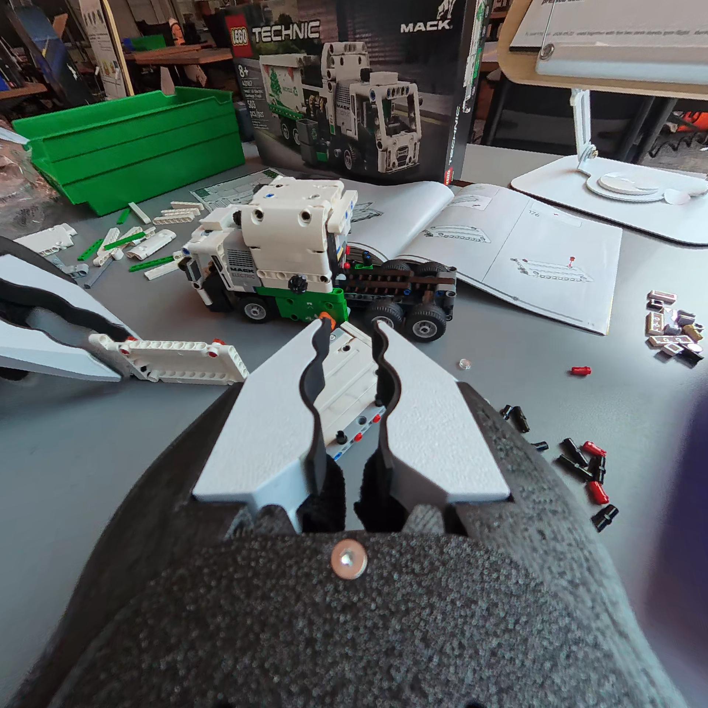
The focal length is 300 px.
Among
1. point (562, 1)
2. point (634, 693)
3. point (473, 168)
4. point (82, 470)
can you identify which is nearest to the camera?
point (634, 693)

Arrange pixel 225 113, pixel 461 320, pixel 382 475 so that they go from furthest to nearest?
1. pixel 225 113
2. pixel 461 320
3. pixel 382 475

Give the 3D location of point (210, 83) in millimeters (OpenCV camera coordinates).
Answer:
(-1781, -3359, 3684)

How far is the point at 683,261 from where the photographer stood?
0.896 feet

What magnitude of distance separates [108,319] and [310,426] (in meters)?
0.222

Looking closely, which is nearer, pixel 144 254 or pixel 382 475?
pixel 382 475

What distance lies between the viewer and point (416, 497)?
0.222 ft

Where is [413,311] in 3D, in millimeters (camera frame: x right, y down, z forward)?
(43, -31, 217)

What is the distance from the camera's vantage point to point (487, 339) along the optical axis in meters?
0.231

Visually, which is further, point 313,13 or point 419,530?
point 313,13

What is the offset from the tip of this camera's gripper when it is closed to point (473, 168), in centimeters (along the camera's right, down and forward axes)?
(18.5, -27.1, 30.7)

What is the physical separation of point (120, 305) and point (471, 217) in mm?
370

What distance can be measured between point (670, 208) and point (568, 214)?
11.0 cm

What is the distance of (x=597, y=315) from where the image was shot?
0.236 m

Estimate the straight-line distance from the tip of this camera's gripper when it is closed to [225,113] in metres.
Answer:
0.556

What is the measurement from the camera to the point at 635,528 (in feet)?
0.472

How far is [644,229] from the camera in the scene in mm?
305

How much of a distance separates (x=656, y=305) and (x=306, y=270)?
0.903 feet

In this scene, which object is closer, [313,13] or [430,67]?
[430,67]

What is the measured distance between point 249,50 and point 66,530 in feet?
1.931

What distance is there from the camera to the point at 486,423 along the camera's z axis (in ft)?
0.261

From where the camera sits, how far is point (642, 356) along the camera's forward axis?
0.684 ft

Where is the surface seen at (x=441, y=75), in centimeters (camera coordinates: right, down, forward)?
(9.4, -29.9, 31.9)

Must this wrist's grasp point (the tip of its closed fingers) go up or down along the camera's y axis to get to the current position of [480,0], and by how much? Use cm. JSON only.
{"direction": "up", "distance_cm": 33.1}

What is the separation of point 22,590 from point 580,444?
0.999 feet

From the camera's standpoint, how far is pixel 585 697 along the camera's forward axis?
0.121 ft

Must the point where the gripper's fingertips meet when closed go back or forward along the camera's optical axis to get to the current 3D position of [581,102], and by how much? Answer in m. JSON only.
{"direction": "forward", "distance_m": 0.169}
